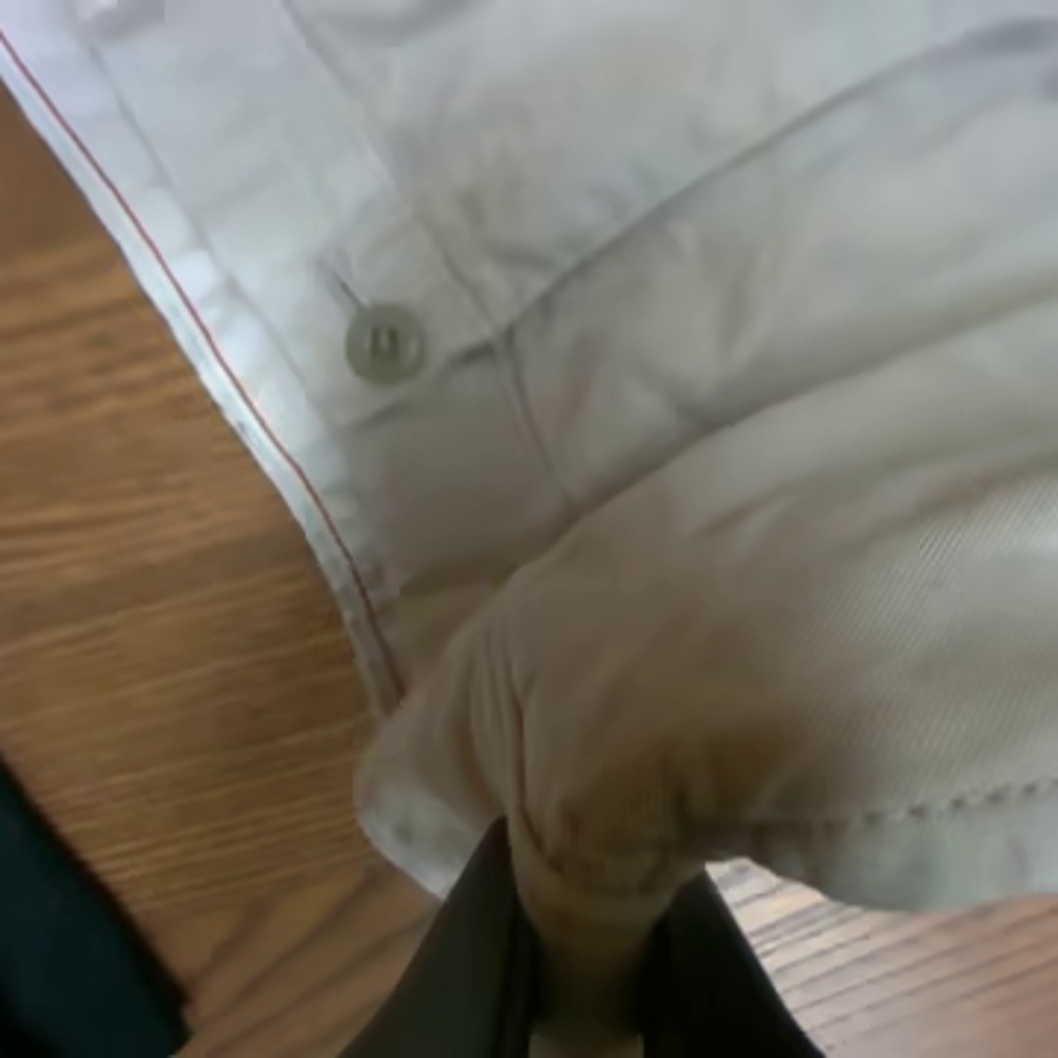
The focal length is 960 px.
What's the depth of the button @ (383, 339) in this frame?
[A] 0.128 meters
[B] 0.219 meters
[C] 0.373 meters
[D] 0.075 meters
B
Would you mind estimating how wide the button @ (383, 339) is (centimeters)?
1.7 centimeters
